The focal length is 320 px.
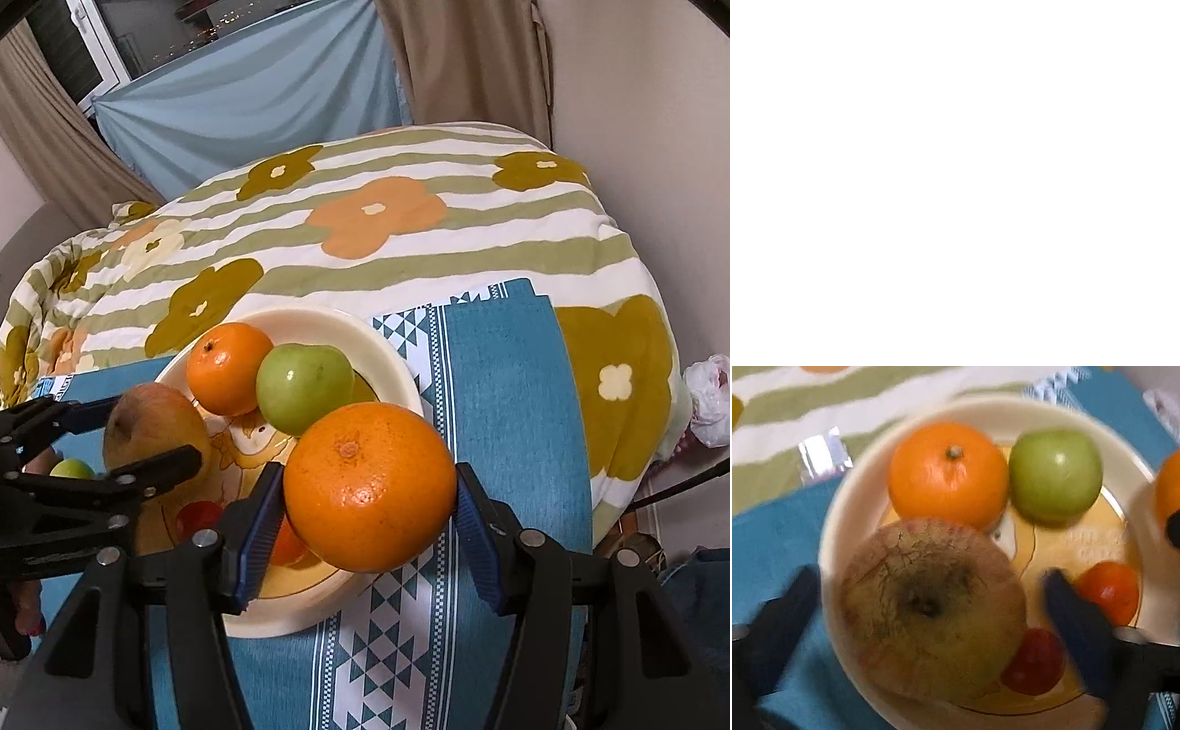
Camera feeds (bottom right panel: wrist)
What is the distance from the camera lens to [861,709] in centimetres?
14.7

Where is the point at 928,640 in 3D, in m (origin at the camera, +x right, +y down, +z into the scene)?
(-0.008, 0.029, 0.096)

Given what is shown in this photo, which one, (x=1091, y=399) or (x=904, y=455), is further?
(x=1091, y=399)

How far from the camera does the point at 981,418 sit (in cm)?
17.8

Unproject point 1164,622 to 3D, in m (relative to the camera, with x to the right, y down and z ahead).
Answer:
(0.117, 0.048, 0.148)

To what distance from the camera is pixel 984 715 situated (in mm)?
143

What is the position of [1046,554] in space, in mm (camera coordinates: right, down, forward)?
(52, 5, 178)

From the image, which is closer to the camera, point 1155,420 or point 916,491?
point 916,491

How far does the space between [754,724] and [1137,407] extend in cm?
30.3

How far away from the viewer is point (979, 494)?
139 millimetres

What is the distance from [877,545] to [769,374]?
53.0 cm

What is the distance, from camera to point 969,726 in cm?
13.2

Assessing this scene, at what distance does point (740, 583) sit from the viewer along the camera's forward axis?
16.0 cm

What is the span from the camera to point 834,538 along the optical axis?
0.456 feet

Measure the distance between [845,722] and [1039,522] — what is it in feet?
0.515

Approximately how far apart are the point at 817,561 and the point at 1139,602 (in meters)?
0.193

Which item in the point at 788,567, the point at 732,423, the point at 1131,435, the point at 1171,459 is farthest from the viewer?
the point at 732,423

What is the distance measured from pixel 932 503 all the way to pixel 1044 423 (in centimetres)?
9.9

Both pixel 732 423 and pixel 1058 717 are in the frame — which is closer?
pixel 1058 717

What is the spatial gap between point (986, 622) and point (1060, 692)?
0.308 ft

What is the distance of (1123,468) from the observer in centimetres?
17.8

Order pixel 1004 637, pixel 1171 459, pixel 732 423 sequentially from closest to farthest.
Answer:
pixel 1004 637 → pixel 1171 459 → pixel 732 423

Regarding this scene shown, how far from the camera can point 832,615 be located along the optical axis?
12.8 cm
